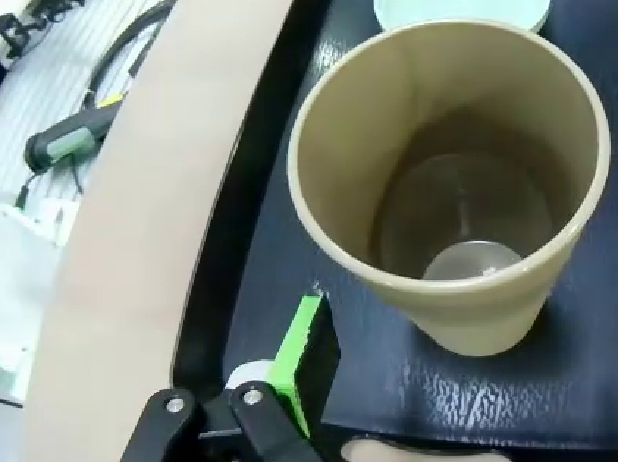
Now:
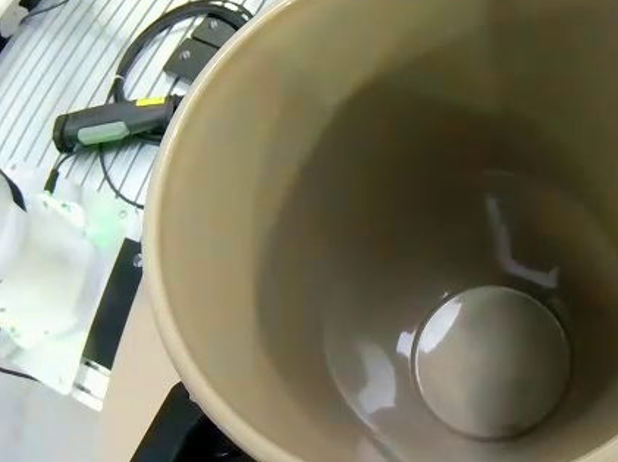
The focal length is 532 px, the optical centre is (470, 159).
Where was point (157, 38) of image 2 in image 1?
[126, 48]
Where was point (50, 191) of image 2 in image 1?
[21, 207]
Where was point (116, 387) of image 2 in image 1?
[37, 375]
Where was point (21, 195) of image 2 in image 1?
out of view
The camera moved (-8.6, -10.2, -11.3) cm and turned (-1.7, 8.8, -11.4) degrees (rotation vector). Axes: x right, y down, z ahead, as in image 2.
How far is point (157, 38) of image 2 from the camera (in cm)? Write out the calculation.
Match in image 1: (126, 48)
Lens distortion: too large to triangulate
Depth by eye: about 66.1 cm
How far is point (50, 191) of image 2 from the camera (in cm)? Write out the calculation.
Match in image 1: (21, 207)
Lens distortion: too large to triangulate
Depth by eye: about 47.9 cm
